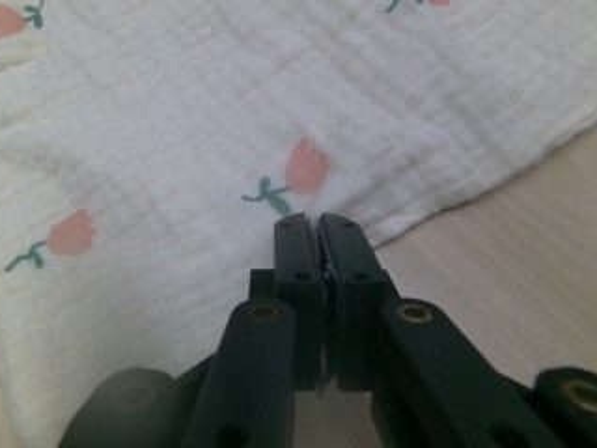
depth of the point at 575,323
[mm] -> 106mm
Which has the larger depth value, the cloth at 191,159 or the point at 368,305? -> The cloth at 191,159
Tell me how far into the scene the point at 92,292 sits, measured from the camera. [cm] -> 9.6cm
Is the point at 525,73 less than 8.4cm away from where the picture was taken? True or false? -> False
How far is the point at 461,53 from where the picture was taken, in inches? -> 5.5in
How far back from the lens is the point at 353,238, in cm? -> 8.9cm
